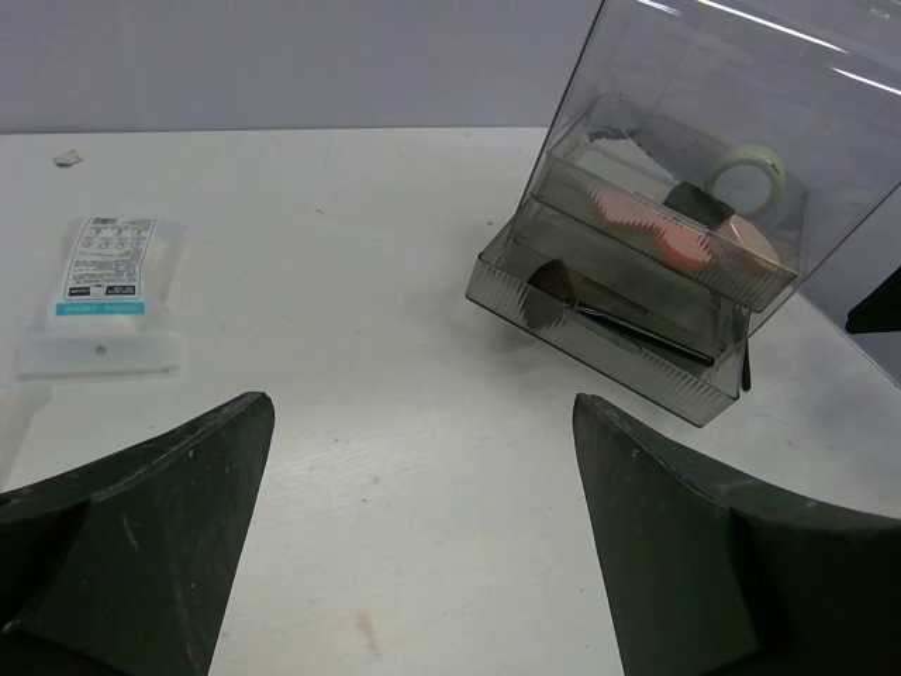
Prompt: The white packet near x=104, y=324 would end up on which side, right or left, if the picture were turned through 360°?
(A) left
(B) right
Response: A

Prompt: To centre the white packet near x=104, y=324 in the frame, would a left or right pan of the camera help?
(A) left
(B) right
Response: A

